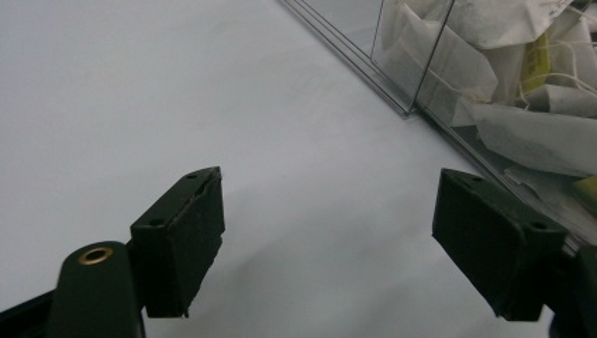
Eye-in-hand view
1. What depth would a depth sensor at the camera report for the yellow tag seen at (535, 62)? (Unit: cm) A rough figure will do.
About 11 cm
